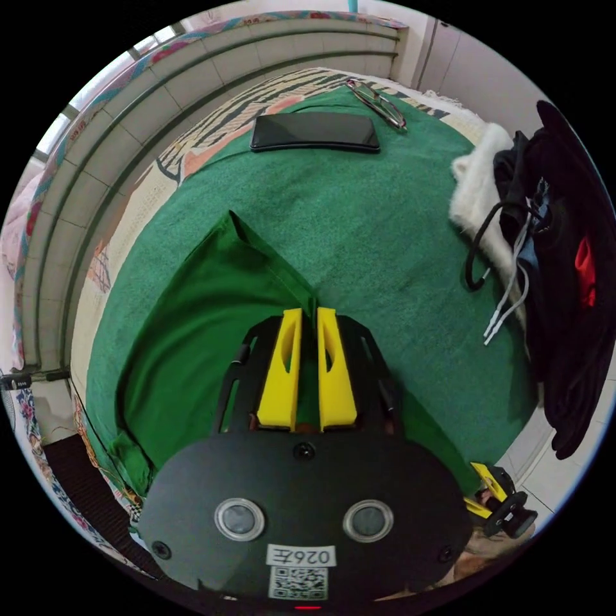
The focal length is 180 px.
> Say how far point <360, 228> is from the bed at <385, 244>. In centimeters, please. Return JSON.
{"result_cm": 3.7}
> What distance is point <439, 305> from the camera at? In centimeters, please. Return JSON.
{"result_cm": 19.7}
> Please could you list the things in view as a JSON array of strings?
["black gripper with yellow jaws", "second gripper with yellow jaws", "green garment", "green fabric covering", "black smartphone", "glasses", "white fluffy item", "dark clothing with drawstrings", "label with a QR code"]
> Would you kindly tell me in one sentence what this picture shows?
The picture shows a fisheye view of a black and yellow gripper over a green piece of fabric, with a phone, glasses and a pile of clothes around it.
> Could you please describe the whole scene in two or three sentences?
A black gripper with yellow jaws is positioned over a green cloth garment lying on a larger green fabric covering. A black smartphone and a pair of glasses rest near the far edge, and a pile of dark clothing with drawstrings sits on the right beside something white and fluffy. A second gripper with yellow jaws is partly visible at the lower right.
